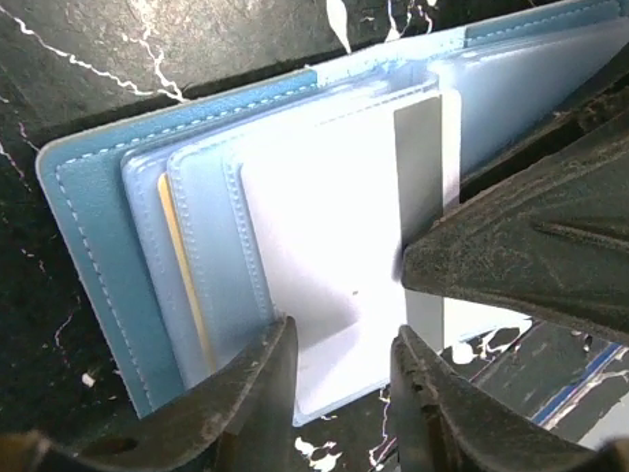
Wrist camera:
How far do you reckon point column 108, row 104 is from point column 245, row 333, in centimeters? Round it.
6
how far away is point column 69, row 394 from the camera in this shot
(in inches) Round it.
5
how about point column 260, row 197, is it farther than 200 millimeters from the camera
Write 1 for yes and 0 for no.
0
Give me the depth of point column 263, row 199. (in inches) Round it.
5
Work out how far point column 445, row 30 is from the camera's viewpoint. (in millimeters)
141
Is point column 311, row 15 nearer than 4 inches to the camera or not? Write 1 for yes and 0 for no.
0
